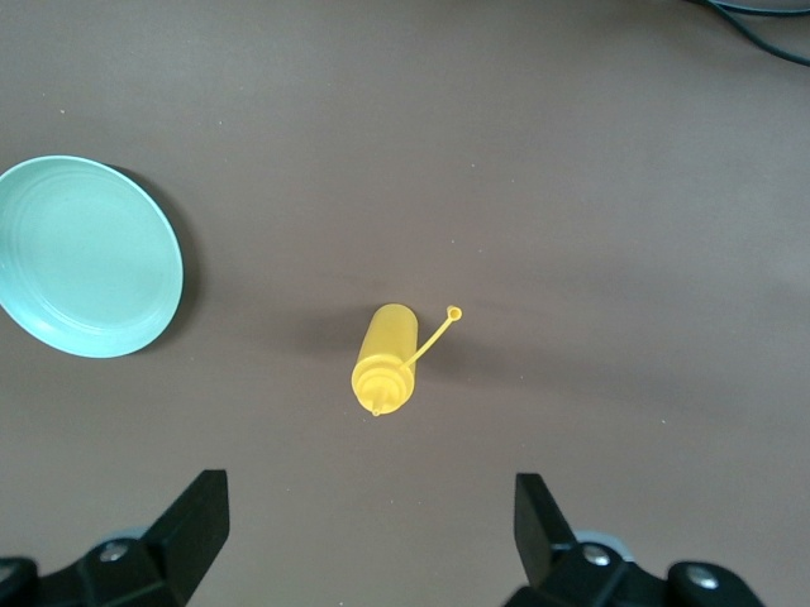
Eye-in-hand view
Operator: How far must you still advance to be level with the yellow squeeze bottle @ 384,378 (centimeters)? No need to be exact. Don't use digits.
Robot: Nineteen centimetres.
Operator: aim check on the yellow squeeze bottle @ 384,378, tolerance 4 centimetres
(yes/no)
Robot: Yes.
